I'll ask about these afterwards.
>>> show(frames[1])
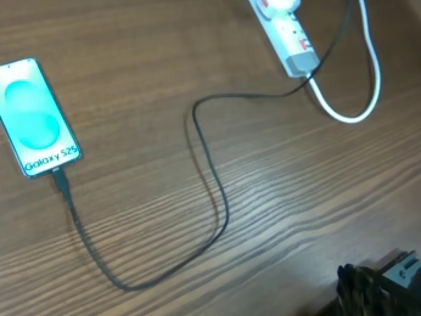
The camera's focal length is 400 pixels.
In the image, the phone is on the left.
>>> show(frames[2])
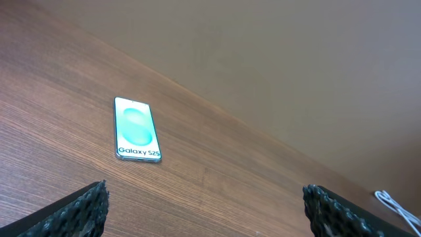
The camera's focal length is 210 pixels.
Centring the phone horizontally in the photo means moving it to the right.
